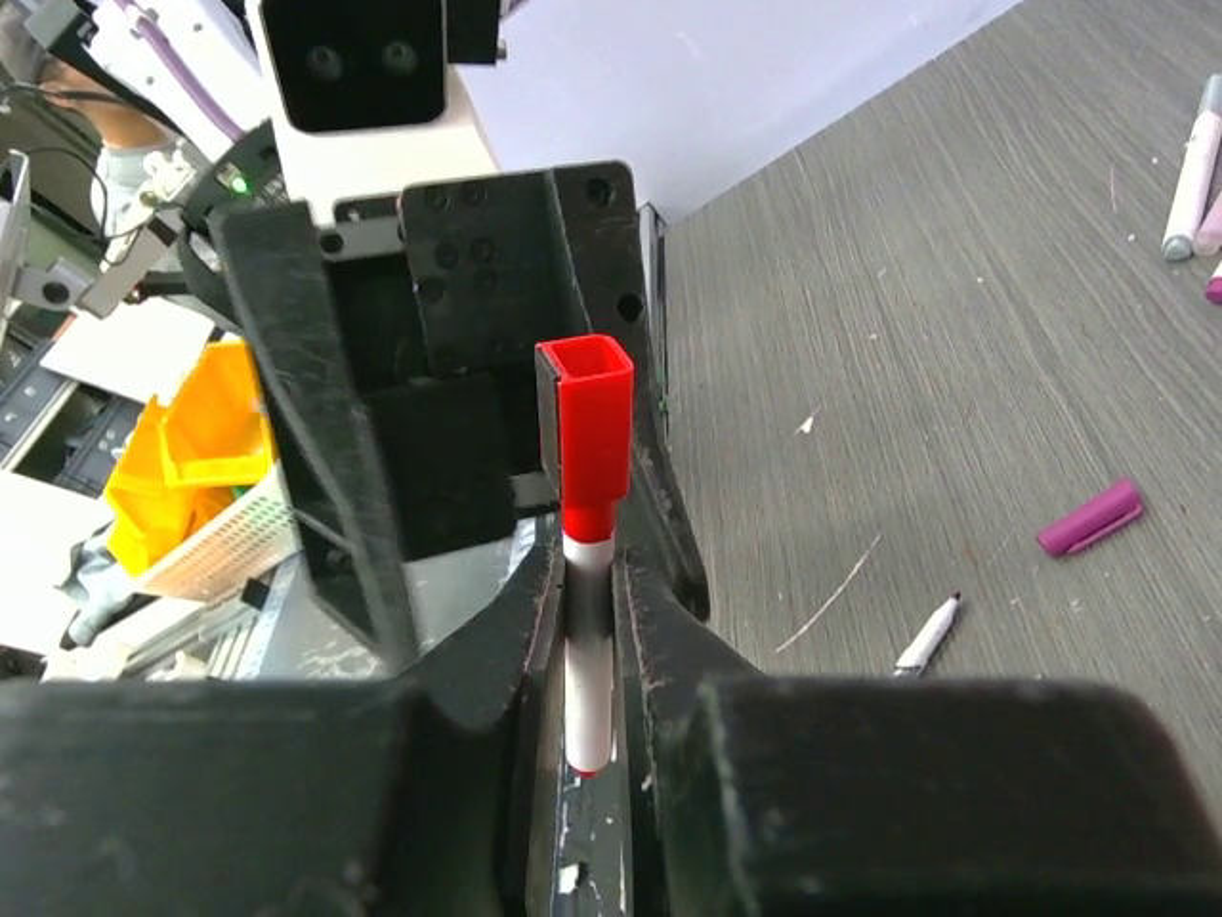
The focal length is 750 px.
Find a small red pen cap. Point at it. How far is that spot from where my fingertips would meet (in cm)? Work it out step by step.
Where the fingertips would meet: at (589, 557), depth ≈ 14.9 cm
Small red pen cap: at (583, 373), depth ≈ 11.6 cm
Forward = object depth - fingertip depth = 11.6 - 14.9 = -3.3 cm
Right of the fingertips ≈ 0.0 cm
Down from the fingertips ≈ -3.2 cm
Distance = √(forward² + right² + down²) = √((-3.3)² + 0.0² + (-3.2)²) = 4.6 cm
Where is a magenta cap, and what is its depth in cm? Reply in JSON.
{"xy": [1104, 514], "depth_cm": 30.4}
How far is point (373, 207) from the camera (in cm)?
18.8
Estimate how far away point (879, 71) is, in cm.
62.8
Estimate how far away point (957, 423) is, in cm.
38.4
